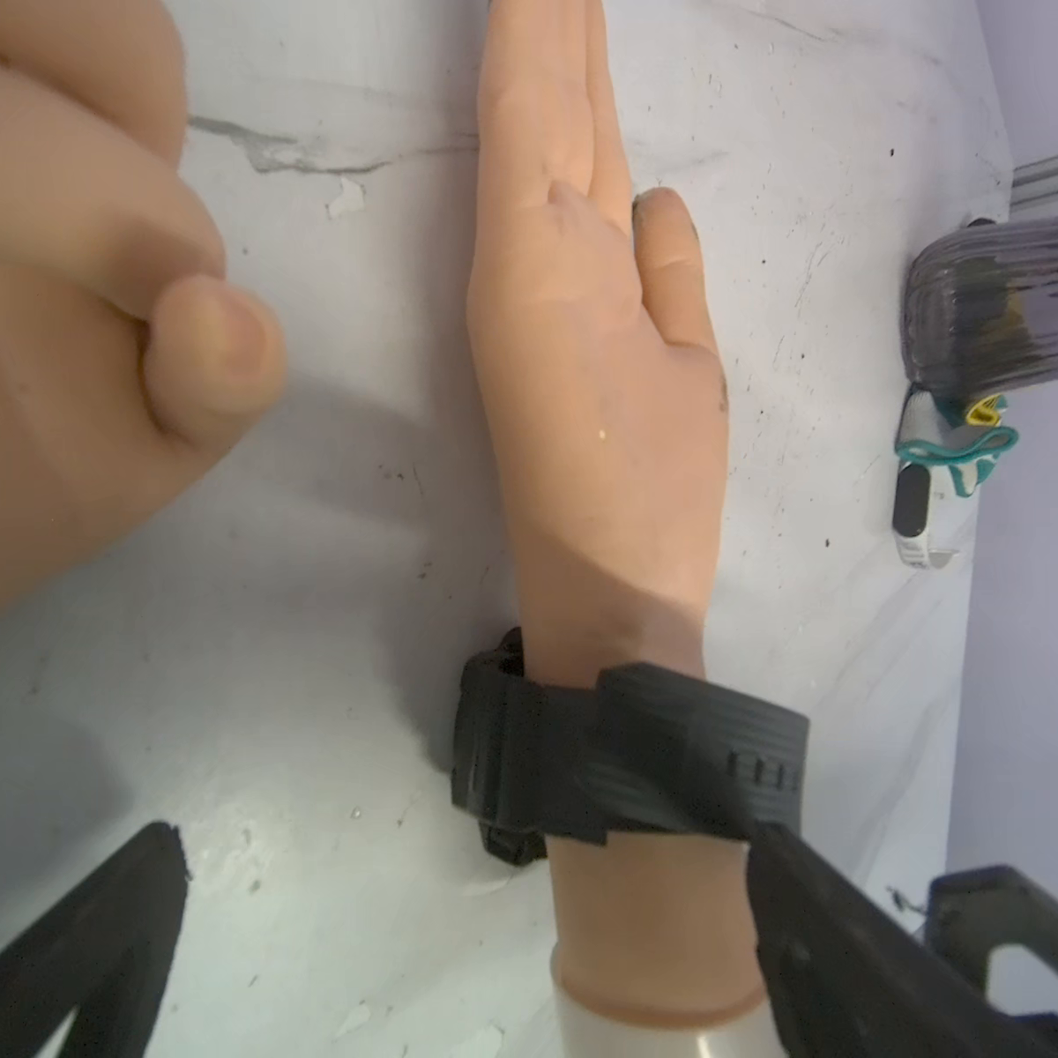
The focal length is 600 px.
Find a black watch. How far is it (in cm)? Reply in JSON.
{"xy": [547, 743], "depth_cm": 11.8}
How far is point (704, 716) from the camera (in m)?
0.10
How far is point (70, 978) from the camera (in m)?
0.07
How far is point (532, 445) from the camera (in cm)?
11.9
